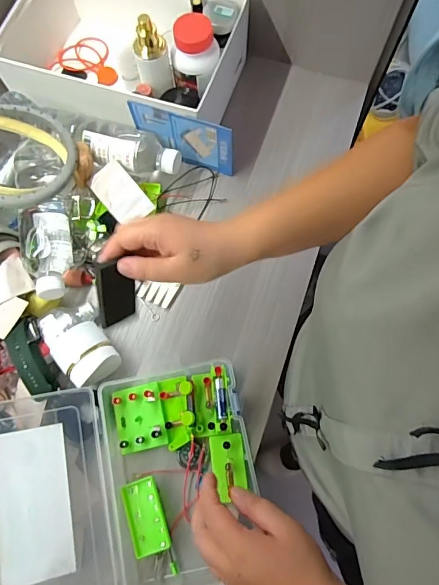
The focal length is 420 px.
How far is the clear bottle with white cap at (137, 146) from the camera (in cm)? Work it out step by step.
Edge pixels: (81, 138), (181, 163)
Real size: about 14.2 cm
Size in the image = sqrt((181 - 81)^2 + (163 - 138)^2) = 103 px
Distance from the camera = focal length * real size / size in the image = 420 * 14.2 / 103 = 57.9 cm
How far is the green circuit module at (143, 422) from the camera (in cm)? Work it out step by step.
Edge pixels: (133, 386), (145, 450)
Real size: about 7.7 cm
Size in the image = sqrt((145 - 133)^2 + (450 - 386)^2) = 65 px
Distance from the camera = focal length * real size / size in the image = 420 * 7.7 / 65 = 49.8 cm
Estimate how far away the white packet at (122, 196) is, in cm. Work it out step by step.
Edge pixels: (101, 168), (143, 217)
Real size: about 8.6 cm
Size in the image = sqrt((143 - 101)^2 + (217 - 168)^2) = 65 px
Distance from the camera = focal length * real size / size in the image = 420 * 8.6 / 65 = 55.6 cm
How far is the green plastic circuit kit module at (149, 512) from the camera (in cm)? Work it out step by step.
Edge pixels: (136, 480), (154, 554)
Real size: about 8.5 cm
Size in the image = sqrt((154 - 136)^2 + (554 - 480)^2) = 76 px
Distance from the camera = focal length * real size / size in the image = 420 * 8.5 / 76 = 47.0 cm
